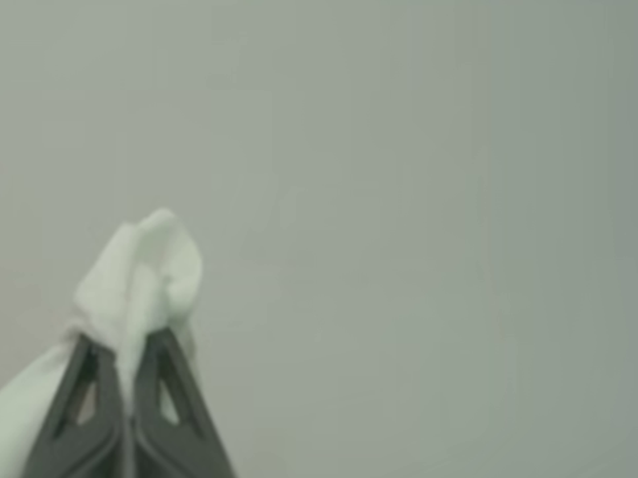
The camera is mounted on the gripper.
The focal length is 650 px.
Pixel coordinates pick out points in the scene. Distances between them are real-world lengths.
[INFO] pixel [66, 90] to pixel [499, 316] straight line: 24 centimetres
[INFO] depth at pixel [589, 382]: 35 centimetres
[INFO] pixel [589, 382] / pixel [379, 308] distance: 11 centimetres
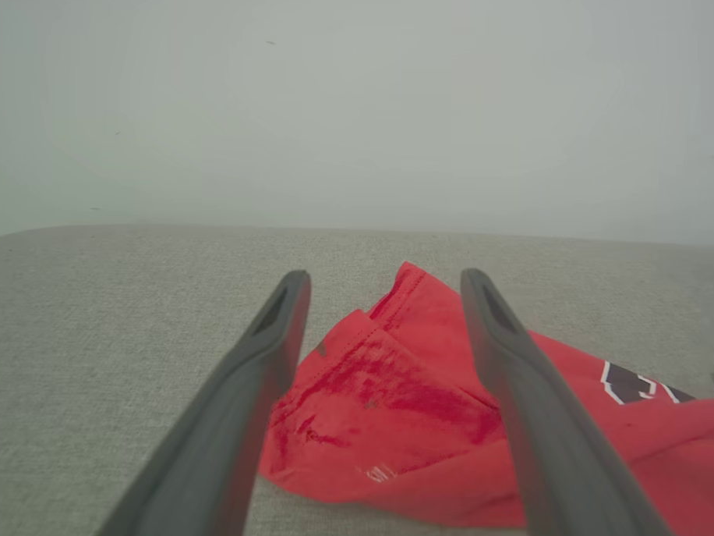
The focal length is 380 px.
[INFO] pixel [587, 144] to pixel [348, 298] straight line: 44 centimetres
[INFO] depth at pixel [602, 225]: 57 centimetres
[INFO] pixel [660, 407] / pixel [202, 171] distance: 55 centimetres
